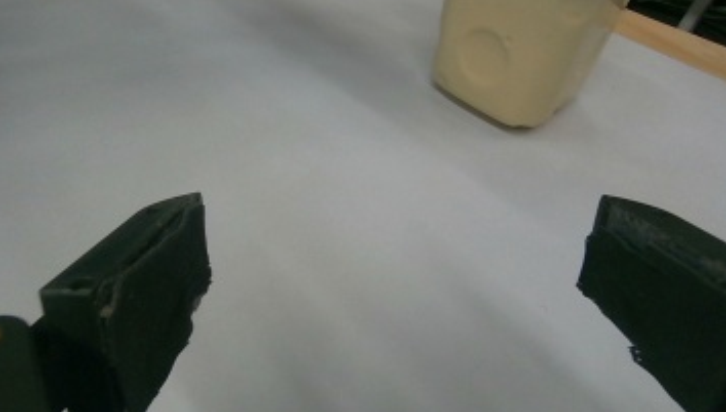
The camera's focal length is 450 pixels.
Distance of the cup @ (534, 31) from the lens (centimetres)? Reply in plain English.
The cup @ (534, 31) is at a depth of 21.9 centimetres.

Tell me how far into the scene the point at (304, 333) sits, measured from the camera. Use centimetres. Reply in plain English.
Along the camera's viewing axis, the point at (304, 333) is 18.7 centimetres out.

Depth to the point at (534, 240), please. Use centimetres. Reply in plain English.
The point at (534, 240) lies at roughly 22.4 centimetres from the camera.

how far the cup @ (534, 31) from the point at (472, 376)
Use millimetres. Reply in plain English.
From the cup @ (534, 31) to the point at (472, 376) it is 164 millimetres.

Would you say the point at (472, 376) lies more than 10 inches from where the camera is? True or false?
False

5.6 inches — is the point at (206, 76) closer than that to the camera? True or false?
False

